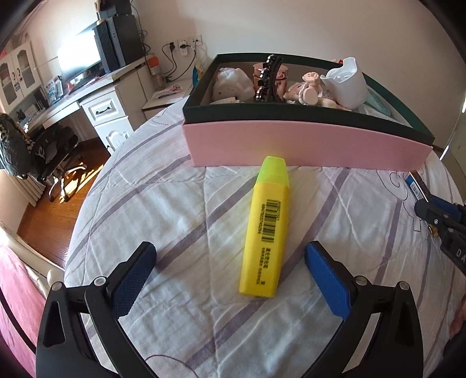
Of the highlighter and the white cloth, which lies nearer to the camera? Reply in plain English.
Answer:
In the comparison between the highlighter and the white cloth, the closer to the camera is the highlighter.
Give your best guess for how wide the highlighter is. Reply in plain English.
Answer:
The highlighter measures 25 millimetres across.
